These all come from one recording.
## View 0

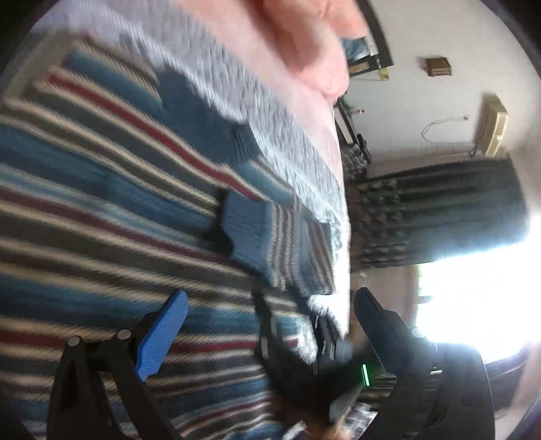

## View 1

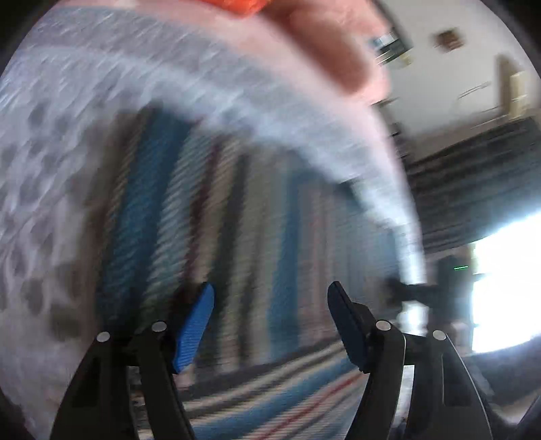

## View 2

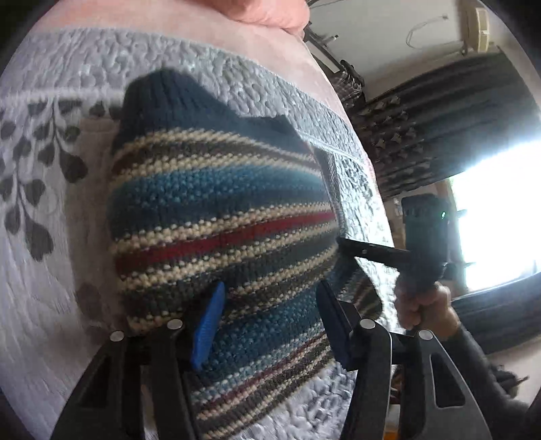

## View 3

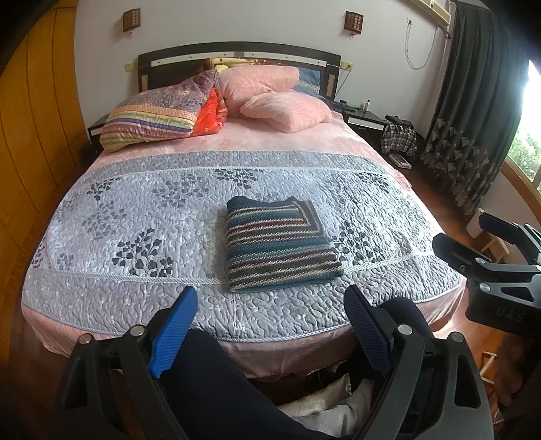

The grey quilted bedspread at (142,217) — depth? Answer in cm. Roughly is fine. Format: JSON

{"result_cm": 57}

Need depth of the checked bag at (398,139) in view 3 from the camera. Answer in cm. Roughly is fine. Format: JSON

{"result_cm": 197}

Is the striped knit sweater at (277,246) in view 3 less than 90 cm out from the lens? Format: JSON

{"result": true}

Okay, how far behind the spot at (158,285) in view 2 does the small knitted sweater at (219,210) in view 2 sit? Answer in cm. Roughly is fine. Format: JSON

{"result_cm": 3}

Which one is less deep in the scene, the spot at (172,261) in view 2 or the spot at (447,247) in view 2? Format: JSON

{"result": "spot at (172,261) in view 2"}

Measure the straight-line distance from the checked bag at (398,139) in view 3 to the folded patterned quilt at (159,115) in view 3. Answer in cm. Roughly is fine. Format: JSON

{"result_cm": 246}

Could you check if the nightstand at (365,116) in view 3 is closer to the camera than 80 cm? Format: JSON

{"result": false}

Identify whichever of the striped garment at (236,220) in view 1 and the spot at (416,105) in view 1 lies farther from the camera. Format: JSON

{"result": "spot at (416,105) in view 1"}

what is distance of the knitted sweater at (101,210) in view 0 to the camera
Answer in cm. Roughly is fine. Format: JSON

{"result_cm": 12}

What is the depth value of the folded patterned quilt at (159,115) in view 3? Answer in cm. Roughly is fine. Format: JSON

{"result_cm": 78}

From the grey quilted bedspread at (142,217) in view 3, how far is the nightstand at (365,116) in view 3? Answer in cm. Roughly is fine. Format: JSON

{"result_cm": 210}

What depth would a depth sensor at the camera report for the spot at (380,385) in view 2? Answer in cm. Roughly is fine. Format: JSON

{"result_cm": 4}

